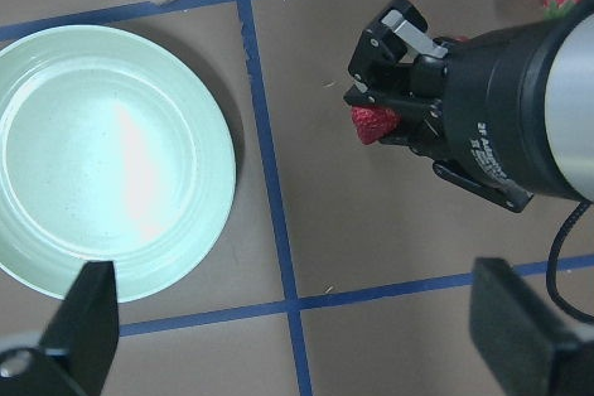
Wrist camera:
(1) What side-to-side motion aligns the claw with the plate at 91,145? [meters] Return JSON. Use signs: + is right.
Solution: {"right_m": -0.132}
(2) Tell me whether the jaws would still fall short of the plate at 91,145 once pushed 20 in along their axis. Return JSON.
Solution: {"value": false}
